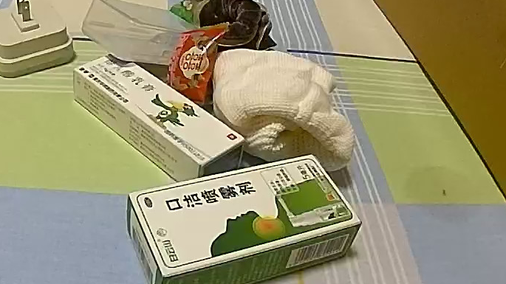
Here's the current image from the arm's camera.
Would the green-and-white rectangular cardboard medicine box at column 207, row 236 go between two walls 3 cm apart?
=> No
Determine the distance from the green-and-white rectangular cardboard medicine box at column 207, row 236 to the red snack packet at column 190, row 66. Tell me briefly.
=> Somewhere around 14.3 cm.
